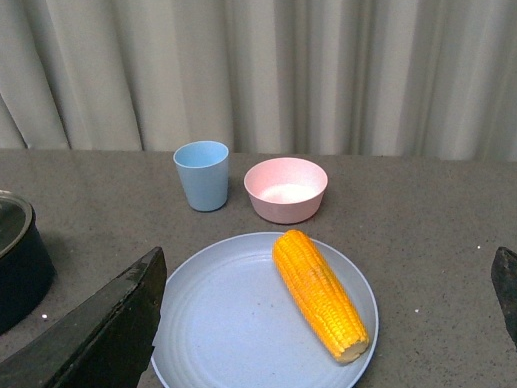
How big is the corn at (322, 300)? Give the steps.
True span ≈ 15.1 cm
Opposite edges: (282, 236), (358, 356)
Apparent span = √((358 − 282)² + (356 − 236)²) = 142 px
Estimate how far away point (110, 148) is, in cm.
75.2
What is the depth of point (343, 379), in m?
0.35
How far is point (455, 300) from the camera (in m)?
0.44
